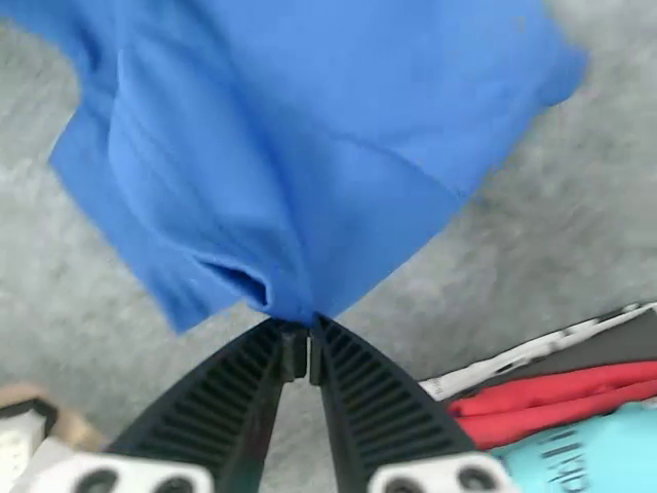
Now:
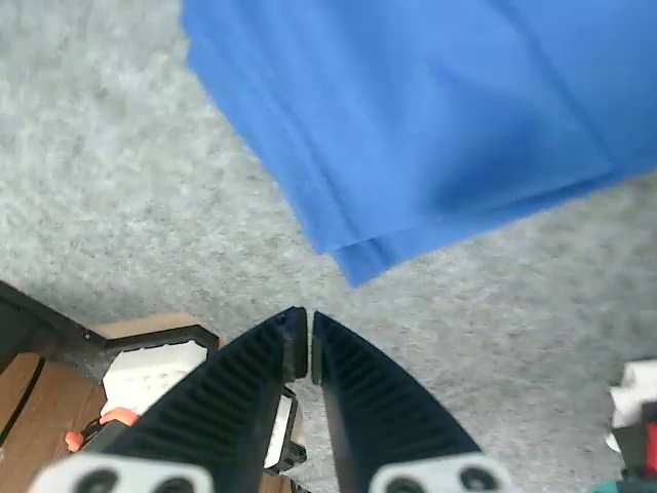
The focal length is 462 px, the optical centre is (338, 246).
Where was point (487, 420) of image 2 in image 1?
[305, 462]
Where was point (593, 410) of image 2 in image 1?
hidden
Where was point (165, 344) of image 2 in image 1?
[4, 416]
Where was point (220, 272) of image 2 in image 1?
[62, 337]
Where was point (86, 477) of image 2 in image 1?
on the gripper
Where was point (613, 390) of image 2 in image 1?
hidden
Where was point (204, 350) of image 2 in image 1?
[45, 418]
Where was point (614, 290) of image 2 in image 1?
[369, 324]
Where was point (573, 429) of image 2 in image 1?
hidden
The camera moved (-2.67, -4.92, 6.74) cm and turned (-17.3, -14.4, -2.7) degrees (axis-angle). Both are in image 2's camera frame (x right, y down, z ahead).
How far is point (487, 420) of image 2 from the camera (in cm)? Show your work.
Match in image 1: (305, 462)
Lens distortion: small
Without the rotation = (305, 462) rotated by (17.3, 14.4, 2.7) degrees = (414, 311)
Disparity in y = 311 - 420 = -109 px
Pixels from centre = 311 - 246 = 65 px
Depth = (focal length × move down - pixels from centre × move ahead) / disparity = (462 × (-4.92) - 65 × 6.74) / (-109) = (-2273.04 - 438.1) / (-109) = -2711.14 / (-109) = 24.9 cm
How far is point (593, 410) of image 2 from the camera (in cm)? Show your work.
Match in image 1: hidden, so can't triangulate
Estimated depth ≈ 23.1 cm
